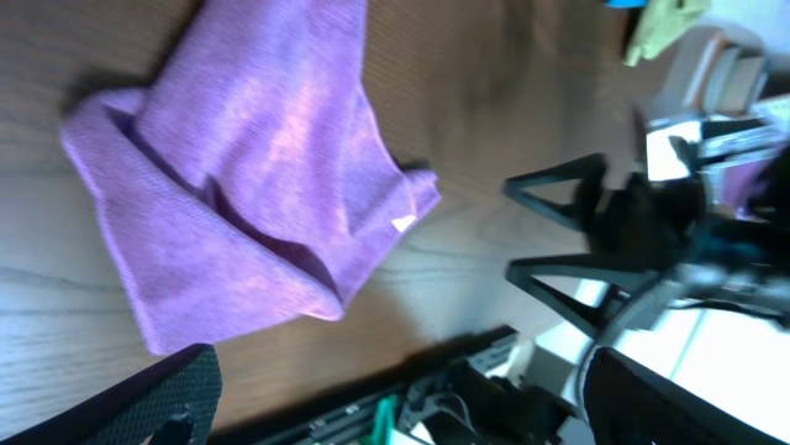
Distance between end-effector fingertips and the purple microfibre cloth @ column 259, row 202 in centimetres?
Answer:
16.3
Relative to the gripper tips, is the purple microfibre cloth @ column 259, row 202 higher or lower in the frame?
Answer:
higher
